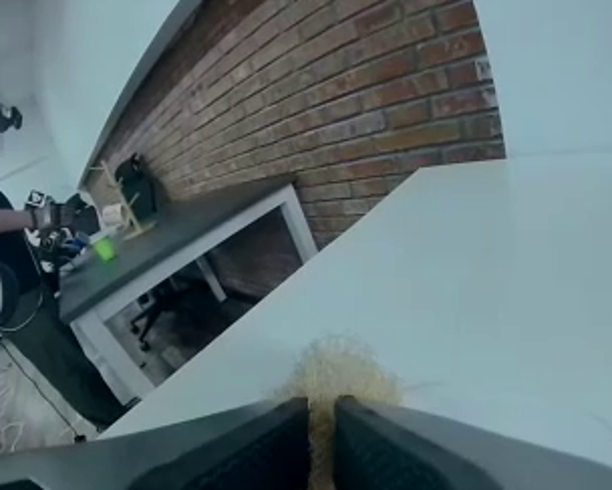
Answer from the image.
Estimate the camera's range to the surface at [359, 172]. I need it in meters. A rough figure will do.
Close to 0.84 m.
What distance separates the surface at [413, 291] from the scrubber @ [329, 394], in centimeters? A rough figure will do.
They're about 14 cm apart.
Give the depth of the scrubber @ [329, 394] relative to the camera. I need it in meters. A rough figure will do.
It's about 0.11 m away.
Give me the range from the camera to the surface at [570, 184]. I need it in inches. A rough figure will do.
Depth: 11 in.
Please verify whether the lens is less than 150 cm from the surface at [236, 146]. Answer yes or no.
yes
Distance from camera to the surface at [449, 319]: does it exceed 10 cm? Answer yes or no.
yes
